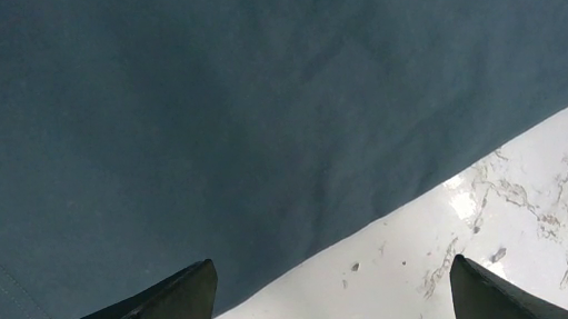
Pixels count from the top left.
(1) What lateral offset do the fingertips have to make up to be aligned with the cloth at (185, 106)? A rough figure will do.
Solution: Left 6 centimetres
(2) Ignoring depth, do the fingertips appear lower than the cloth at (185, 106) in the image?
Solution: Yes
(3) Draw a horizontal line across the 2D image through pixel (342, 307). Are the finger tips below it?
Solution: No
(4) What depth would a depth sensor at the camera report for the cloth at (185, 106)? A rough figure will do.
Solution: 19 centimetres
